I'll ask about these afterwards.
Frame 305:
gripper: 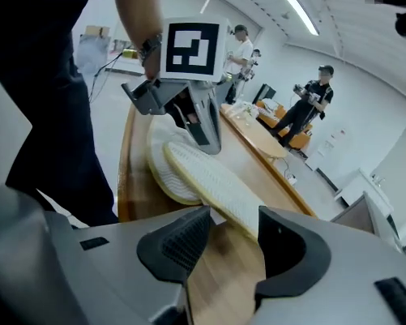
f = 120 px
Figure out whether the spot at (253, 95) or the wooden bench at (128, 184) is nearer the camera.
Between the wooden bench at (128, 184) and the spot at (253, 95), the lens is nearest to the wooden bench at (128, 184).
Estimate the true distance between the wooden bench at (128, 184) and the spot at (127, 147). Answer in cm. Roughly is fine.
From the wooden bench at (128, 184) to the spot at (127, 147) it is 8 cm.
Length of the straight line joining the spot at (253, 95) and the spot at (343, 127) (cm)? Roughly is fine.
In the real scene, the spot at (253, 95) and the spot at (343, 127) are separated by 284 cm, point to point.
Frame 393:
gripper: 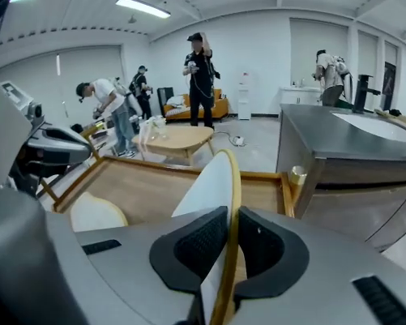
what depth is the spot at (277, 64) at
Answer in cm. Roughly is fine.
The spot at (277, 64) has a depth from the camera of 183 cm.
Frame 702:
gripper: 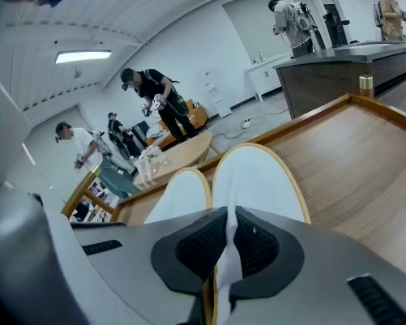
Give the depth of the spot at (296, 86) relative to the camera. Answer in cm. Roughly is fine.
From the viewpoint of this photo, the spot at (296, 86) is 33 cm away.
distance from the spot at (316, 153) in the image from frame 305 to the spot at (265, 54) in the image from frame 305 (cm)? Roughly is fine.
The vector from the spot at (316, 153) in the image from frame 305 to the spot at (265, 54) in the image from frame 305 has a length of 318 cm.
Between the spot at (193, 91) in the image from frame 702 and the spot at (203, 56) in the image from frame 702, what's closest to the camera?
Of the two, the spot at (193, 91) in the image from frame 702 and the spot at (203, 56) in the image from frame 702, the one nearest the camera is the spot at (203, 56) in the image from frame 702.
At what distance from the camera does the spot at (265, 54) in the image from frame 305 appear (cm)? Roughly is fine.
Looking through the camera, the spot at (265, 54) in the image from frame 305 is about 249 cm away.
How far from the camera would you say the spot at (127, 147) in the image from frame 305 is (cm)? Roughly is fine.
The spot at (127, 147) in the image from frame 305 sits 21 cm from the camera.
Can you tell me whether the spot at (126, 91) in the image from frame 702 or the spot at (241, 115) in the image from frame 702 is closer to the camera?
The spot at (126, 91) in the image from frame 702 and the spot at (241, 115) in the image from frame 702 differ in depth, and the closer of them is the spot at (241, 115) in the image from frame 702.
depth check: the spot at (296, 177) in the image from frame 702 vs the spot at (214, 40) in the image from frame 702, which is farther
Measured from the camera, the farther of the spot at (296, 177) in the image from frame 702 and the spot at (214, 40) in the image from frame 702 is the spot at (214, 40) in the image from frame 702.
